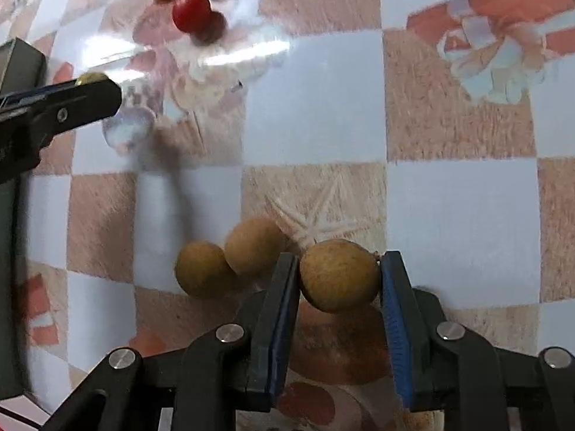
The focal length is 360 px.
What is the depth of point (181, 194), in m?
0.170
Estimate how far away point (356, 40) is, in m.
0.164
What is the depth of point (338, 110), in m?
0.160
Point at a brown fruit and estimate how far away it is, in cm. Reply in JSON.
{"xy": [338, 272], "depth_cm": 10.6}
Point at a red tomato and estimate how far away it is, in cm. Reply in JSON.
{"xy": [191, 9], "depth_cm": 16.8}
